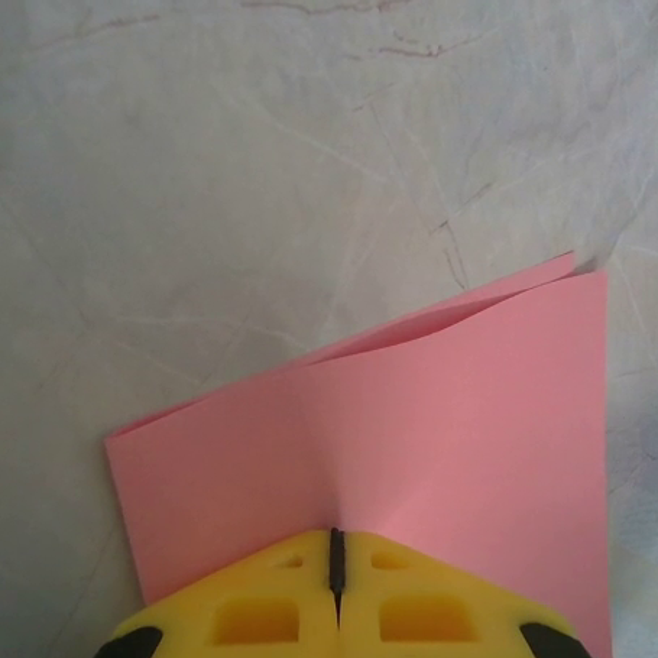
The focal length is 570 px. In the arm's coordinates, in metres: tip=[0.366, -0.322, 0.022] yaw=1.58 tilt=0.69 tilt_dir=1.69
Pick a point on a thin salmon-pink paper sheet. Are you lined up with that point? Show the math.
Thin salmon-pink paper sheet: pixel (443, 433)
Going straight down, the gripper lands at: (328, 555)
Error right in the picture ≈ 0.026 m
Error up in the picture ≈ 0.015 m
Picture right, in the arm's axes = (cos(yaw), sin(yaw)) = (cos(1.58), sin(1.58)) = (-0.009, 1.000)
Picture up, in the arm's axes = (-sin(yaw), cos(yaw)) = (-1.000, -0.009)
Move = error right × picture right + error up × picture up = 0.026 × (-0.009, 1.000) + 0.015 × (-1.000, -0.009) = (-0.015, 0.026) m
Target = tip + move = (0.366, -0.322) + (-0.015, 0.026) = (0.351, -0.296) m
Distance to move = √((-0.015)² + 0.026²) = 0.030 m
Lined up (within 0.02 m)? 0.030 ≥ 0.02, so no
